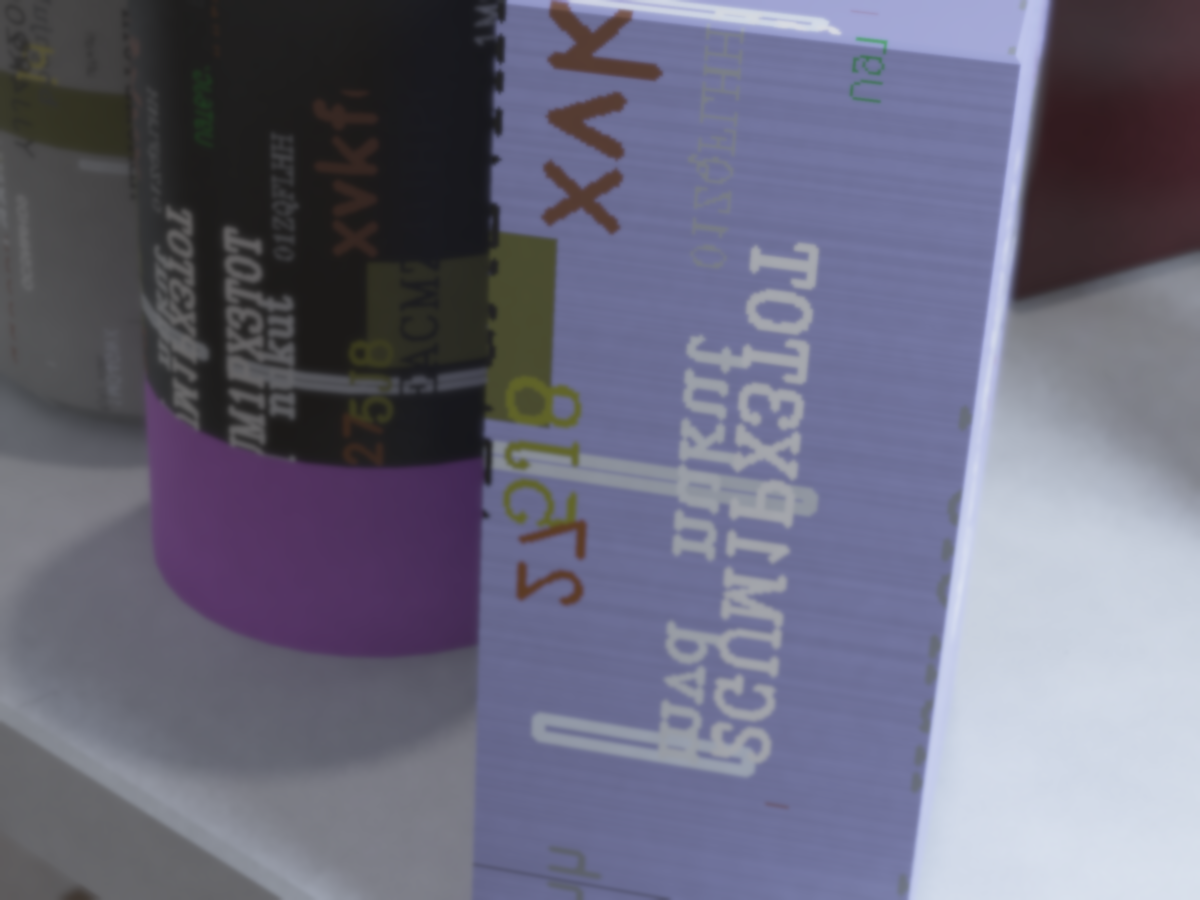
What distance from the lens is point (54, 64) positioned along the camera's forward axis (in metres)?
0.491

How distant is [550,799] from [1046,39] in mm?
280

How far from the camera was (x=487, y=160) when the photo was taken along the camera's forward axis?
419 mm

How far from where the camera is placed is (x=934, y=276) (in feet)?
1.036

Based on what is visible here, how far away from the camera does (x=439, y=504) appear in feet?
1.467

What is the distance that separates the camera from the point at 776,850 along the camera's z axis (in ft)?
1.190

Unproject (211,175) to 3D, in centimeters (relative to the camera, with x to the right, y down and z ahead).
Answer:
(-6.6, -4.6, 42.3)

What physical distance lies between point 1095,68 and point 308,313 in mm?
242

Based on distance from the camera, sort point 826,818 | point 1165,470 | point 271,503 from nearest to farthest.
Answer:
point 826,818 < point 271,503 < point 1165,470

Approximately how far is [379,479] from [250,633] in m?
0.044

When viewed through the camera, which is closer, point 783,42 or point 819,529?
point 783,42

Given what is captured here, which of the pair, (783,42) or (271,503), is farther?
(271,503)

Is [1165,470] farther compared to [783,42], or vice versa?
[1165,470]

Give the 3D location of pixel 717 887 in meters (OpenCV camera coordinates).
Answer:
(0.017, 0.064, 0.368)

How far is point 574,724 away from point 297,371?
0.102 m

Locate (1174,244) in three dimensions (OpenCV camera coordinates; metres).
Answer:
(0.146, -0.052, 0.634)

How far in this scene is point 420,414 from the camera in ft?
1.434

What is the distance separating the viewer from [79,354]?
0.521 m

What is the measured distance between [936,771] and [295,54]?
0.159 m

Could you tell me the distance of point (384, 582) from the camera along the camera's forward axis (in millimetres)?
452

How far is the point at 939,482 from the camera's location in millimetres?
329

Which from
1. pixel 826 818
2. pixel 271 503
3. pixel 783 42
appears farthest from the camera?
pixel 271 503

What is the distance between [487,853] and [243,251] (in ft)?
0.380
